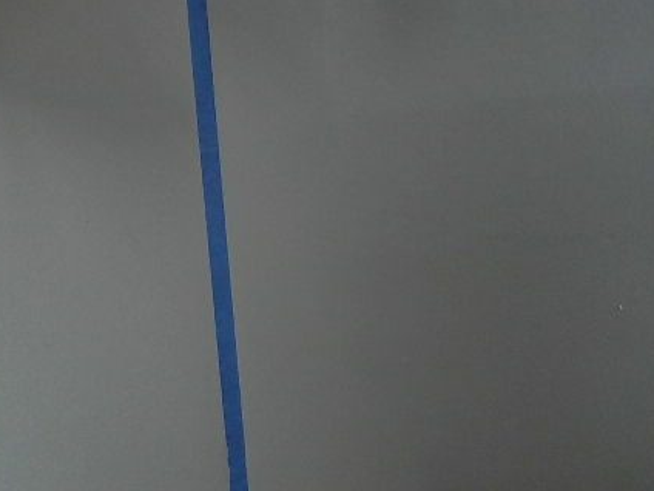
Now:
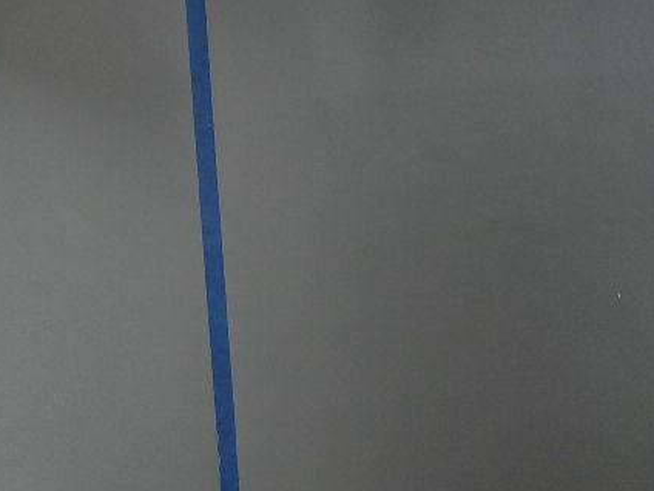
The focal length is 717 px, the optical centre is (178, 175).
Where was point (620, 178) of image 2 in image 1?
[624, 192]
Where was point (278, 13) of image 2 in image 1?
[282, 35]
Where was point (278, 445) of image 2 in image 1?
[286, 456]
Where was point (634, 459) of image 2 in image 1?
[633, 464]
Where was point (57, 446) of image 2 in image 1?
[72, 461]
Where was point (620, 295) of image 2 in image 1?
[622, 307]
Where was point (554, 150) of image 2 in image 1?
[558, 166]
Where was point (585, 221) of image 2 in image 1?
[588, 235]
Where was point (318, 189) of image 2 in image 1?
[323, 209]
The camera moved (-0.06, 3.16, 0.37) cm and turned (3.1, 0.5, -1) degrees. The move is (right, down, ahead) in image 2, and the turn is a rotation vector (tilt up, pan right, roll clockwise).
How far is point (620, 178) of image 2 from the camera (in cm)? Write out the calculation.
Same point in image 1: (624, 192)
Lens distortion: small
Without the rotation = (624, 192) rotated by (-3.1, -0.5, 1) degrees = (616, 238)
Disparity in y = 238 − 178 = 60 px
Pixels from centre = 238 − 175 = 63 px
Depth = (focal length × move down − pixels from centre × move ahead) / disparity = (717 × 3.16 − 63 × 0.37) / 60 = (2265.72 − 23.31) / 60 = 2242.41 / 60 = 37.4 cm
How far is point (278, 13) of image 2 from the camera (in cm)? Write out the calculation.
Same point in image 1: (282, 35)
Lens distortion: small
Without the rotation = (282, 35) rotated by (-3.1, -0.5, 1) degrees = (277, 77)
Disparity in y = 77 − 13 = 64 px
Pixels from centre = 77 − 175 = -98 px
Depth = (focal length × move down − pixels from centre × move ahead) / disparity = (717 × 3.16 − (-98) × 0.37) / 64 = (2265.72 − (-36.26)) / 64 = 2301.98 / 64 = 36.0 cm
